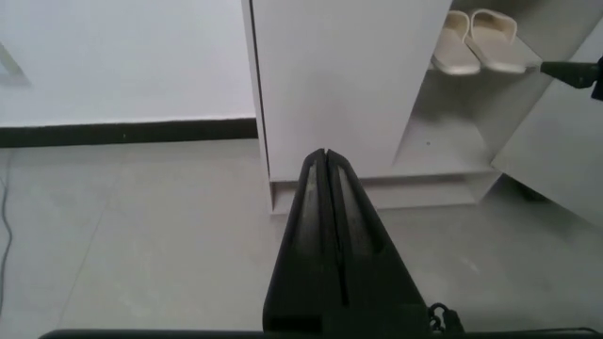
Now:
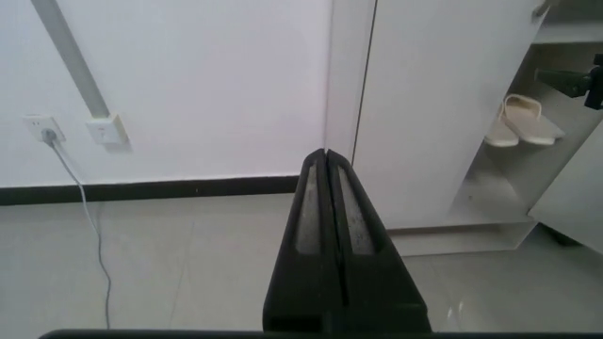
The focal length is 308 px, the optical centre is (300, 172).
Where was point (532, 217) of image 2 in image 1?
[495, 168]
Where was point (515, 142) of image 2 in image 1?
[476, 70]
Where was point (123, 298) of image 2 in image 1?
[24, 255]
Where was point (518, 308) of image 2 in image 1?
[473, 269]
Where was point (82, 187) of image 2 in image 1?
out of view
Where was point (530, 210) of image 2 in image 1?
[494, 158]
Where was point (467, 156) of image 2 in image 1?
[409, 84]
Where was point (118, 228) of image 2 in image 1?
[28, 178]
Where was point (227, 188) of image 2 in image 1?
[155, 134]
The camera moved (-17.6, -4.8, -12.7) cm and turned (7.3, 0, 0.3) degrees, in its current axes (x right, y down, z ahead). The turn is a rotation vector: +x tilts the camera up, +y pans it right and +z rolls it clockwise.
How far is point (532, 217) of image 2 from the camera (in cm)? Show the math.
Match in image 1: (495, 168)
Lens distortion: small
Without the rotation = (495, 168) rotated by (-7.3, 0, -0.3) degrees = (496, 206)
Parallax in x = 496 − 532 = -36 px
Pixels from centre = 496 − 300 = 196 px
Depth = (focal length × move right − pixels from centre × move ahead) / parallax = (308 × (-17.6) − 196 × (-12.7)) / (-36) = (-5420.8 − (-2489.2)) / (-36) = -2931.6 / (-36) = 81.4 cm
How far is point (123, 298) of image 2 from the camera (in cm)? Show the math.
Match in image 1: (24, 255)
Lens distortion: small
Without the rotation = (24, 255) rotated by (-7.3, 0, -0.3) degrees = (12, 300)
Parallax in x = 12 − 123 = -111 px
Pixels from centre = 12 − 300 = -288 px
Depth = (focal length × move right − pixels from centre × move ahead) / parallax = (308 × (-17.6) − (-288) × (-12.7)) / (-111) = (-5420.8 − 3657.6) / (-111) = -9078.4 / (-111) = 81.8 cm
